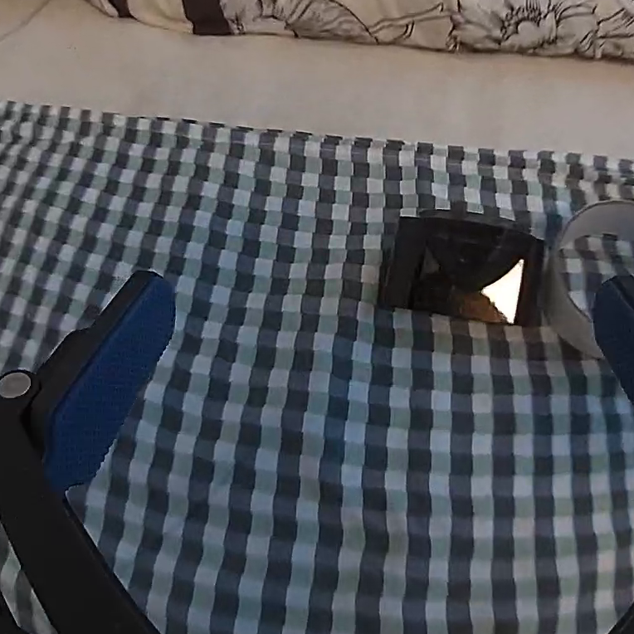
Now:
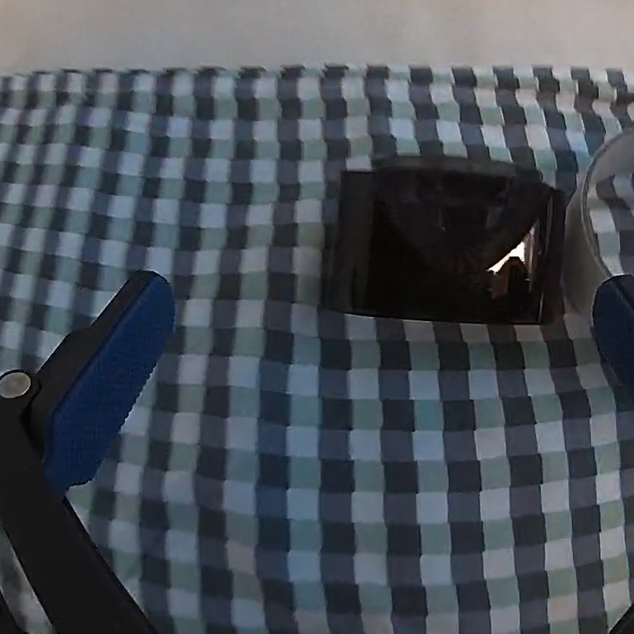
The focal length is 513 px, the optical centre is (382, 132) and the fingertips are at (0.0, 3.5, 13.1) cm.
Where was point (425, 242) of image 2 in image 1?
[450, 267]
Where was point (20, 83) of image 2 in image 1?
[144, 124]
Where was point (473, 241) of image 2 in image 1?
[479, 269]
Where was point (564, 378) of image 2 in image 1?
[538, 374]
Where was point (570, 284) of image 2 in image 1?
[546, 305]
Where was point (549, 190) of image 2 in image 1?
[535, 240]
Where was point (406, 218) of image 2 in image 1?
[438, 250]
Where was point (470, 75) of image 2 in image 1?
[491, 154]
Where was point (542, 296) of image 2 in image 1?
[526, 309]
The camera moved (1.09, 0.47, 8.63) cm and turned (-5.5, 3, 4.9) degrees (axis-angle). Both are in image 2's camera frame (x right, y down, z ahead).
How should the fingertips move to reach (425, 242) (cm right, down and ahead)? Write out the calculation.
Match in image 1: (450, 267)
Lens distortion: too large to triangulate
Depth ~ 14.3 cm
Right of the camera = (x - centre x) * depth / focal length = (425 - 382) * 14.3 / 513 = 1.2 cm
Down from the camera = (y - centre y) * depth / focal length = (242 - 132) * 14.3 / 513 = 3.1 cm
Offset = (right, down, depth) - fingertips = (1.2, 3.1, 14.3) - (0.0, 3.5, 13.1) = (1.2, -0.4, 1.2) cm
Would the fingertips close on that exact spot? maybe
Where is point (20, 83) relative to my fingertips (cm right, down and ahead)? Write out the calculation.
Match in image 1: (144, 124)
Lens distortion: too large to triangulate
Depth ~ 20.9 cm
Right of the camera ~ -18.1 cm
Down from the camera ~ -2.4 cm
Offset = (right, down, depth) - fingertips = (-18.1, -2.4, 20.9) - (0.0, 3.5, 13.1) = (-18.1, -5.9, 7.8) cm
Would the fingertips close on that exact spot? no
